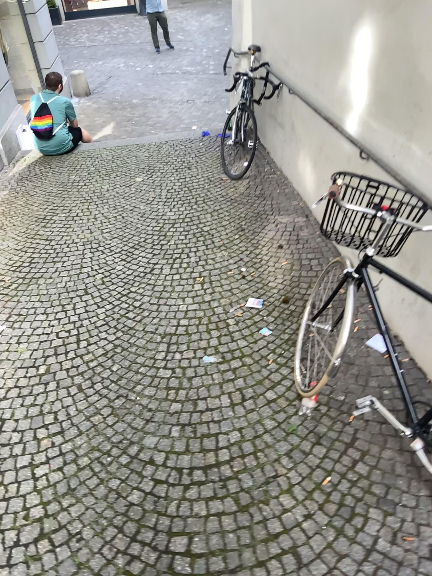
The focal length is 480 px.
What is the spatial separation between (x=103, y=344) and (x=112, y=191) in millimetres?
2260

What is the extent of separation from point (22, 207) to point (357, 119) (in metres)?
3.13

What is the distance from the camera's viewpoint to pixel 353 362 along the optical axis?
242 cm

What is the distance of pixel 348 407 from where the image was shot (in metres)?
2.20

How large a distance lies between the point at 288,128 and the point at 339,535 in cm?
340

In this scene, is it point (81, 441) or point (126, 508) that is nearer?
point (126, 508)

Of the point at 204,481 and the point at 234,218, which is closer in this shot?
the point at 204,481

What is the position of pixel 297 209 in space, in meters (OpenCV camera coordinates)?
(0.68, -0.60, 3.95)

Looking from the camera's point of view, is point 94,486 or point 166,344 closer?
point 94,486

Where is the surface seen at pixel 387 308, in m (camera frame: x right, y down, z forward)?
(0.92, 0.14, 2.54)

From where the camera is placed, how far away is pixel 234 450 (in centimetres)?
210

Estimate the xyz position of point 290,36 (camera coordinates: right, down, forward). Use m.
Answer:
(0.58, -1.91, 3.69)

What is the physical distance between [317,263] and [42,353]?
183 cm

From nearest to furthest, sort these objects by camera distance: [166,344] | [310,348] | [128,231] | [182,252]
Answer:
1. [310,348]
2. [166,344]
3. [182,252]
4. [128,231]

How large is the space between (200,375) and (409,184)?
1.40 meters

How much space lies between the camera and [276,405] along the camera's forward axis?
2.28m

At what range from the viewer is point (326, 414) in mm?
2191

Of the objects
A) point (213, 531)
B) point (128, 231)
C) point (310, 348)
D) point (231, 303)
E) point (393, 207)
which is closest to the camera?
point (213, 531)

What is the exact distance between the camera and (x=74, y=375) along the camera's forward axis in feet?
8.37

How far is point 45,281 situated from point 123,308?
711 mm

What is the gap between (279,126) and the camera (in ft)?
14.9

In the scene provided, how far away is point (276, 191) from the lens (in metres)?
4.28

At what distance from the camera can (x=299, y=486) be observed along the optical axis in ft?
6.31
